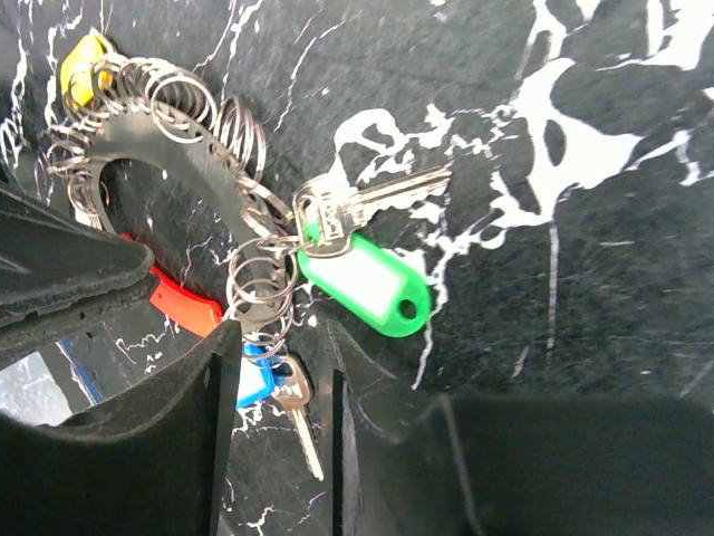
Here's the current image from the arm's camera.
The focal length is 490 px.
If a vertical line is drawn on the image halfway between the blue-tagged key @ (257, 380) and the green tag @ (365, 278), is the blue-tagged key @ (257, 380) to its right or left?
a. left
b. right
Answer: a
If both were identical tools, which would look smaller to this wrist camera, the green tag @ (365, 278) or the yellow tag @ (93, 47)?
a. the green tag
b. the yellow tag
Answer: b
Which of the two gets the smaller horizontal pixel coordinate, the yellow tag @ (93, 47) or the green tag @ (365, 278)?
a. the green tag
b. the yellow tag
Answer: b
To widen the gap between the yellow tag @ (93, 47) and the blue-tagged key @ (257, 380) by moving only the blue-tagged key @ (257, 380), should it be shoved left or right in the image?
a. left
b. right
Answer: b
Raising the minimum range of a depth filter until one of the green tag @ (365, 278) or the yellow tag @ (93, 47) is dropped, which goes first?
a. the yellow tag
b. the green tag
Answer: b
